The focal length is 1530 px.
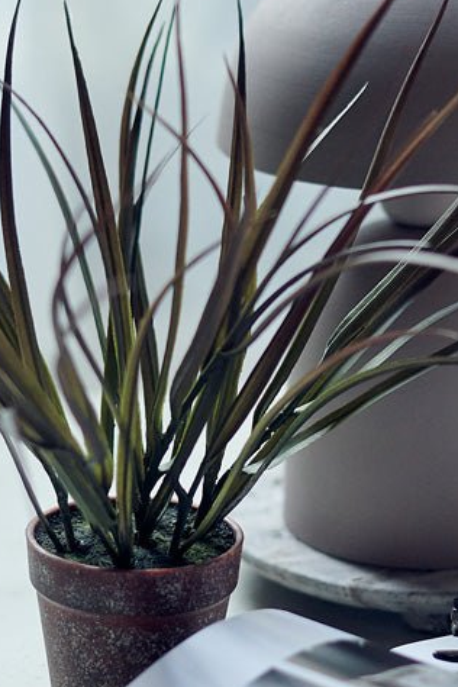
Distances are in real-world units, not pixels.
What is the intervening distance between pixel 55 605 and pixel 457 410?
26 cm

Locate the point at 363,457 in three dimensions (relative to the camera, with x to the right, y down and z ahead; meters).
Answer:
(0.07, 0.06, 0.85)

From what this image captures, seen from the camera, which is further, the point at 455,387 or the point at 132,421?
the point at 455,387

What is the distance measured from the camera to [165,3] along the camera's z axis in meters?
1.80

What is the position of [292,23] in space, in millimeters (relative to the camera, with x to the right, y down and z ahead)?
(34, -174, 832)

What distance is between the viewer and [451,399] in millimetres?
840

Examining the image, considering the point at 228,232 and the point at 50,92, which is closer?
the point at 228,232

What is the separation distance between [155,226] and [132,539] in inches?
49.4

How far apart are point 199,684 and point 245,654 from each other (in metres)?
0.02

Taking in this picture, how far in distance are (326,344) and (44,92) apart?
1.18 meters

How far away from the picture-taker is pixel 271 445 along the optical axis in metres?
0.71

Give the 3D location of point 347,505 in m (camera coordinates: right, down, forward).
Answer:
(0.07, 0.09, 0.87)

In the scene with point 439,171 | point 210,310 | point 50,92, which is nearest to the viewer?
point 210,310

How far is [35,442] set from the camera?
630 millimetres

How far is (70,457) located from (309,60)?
29 cm

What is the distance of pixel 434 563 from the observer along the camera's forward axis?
2.82ft

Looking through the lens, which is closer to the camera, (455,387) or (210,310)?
(210,310)

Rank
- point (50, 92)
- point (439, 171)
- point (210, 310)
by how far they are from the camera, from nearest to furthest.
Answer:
point (210, 310) < point (439, 171) < point (50, 92)

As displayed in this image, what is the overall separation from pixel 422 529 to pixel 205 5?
1.13 m

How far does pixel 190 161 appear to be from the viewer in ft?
6.47

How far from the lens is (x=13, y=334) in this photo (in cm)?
70

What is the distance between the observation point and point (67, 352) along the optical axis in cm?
58

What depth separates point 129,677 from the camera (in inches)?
27.5
